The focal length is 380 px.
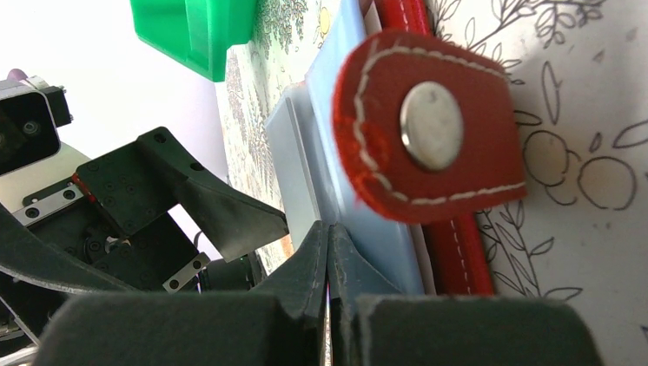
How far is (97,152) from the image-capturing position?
700 millimetres

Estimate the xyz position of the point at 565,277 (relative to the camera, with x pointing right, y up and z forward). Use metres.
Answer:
(0.041, -0.016, 0.062)

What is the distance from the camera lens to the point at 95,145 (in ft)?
2.280

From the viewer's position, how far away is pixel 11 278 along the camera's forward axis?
176 mm

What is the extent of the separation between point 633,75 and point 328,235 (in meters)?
0.094

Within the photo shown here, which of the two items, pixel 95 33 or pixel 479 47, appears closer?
pixel 479 47

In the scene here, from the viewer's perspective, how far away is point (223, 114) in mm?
611

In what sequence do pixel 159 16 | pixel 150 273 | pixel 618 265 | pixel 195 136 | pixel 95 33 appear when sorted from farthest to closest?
pixel 195 136 > pixel 95 33 > pixel 159 16 > pixel 150 273 > pixel 618 265

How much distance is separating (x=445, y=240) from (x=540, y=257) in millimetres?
21

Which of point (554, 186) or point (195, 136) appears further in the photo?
point (195, 136)

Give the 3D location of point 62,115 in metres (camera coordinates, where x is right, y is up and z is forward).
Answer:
(-0.160, 0.041, 0.230)

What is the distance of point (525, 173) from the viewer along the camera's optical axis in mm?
67

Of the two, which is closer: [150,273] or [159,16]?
[150,273]

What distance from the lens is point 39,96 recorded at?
0.689 ft

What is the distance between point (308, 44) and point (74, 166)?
169 millimetres

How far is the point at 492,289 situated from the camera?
79 millimetres

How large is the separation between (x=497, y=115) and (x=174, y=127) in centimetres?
74.6

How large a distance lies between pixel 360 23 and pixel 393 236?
5.4 centimetres

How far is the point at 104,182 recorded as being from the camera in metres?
0.227

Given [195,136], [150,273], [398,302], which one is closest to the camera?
[398,302]

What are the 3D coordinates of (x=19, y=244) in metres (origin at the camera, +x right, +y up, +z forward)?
(-0.139, -0.028, 0.173)

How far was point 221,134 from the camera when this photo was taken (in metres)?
0.763

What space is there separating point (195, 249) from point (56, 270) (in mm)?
100
